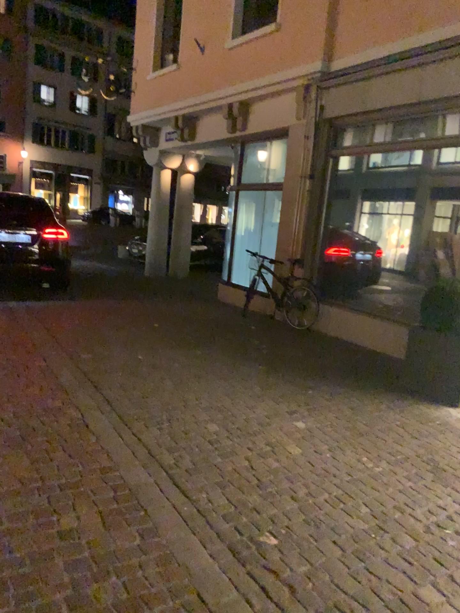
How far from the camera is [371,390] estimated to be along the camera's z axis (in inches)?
180

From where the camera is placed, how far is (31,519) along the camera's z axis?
7.63 feet

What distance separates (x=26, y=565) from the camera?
2.03 meters

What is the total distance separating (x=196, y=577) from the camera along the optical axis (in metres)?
2.07

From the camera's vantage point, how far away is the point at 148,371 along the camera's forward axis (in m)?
4.72

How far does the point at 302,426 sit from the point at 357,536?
128 cm

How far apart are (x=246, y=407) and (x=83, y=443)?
133 cm

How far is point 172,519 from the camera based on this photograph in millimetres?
2459

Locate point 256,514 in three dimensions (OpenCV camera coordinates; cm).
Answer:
(14, 108, 255)

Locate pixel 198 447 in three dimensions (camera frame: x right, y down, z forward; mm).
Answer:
(-194, 951, 3250)

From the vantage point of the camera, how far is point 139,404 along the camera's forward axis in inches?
153

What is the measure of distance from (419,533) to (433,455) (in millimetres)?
993

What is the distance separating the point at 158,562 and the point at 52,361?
301 cm

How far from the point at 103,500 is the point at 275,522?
0.87 meters

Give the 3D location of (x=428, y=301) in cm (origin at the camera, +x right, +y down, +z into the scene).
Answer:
(180, 2, 457)

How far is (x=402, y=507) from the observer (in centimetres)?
270

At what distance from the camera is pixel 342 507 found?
266 centimetres
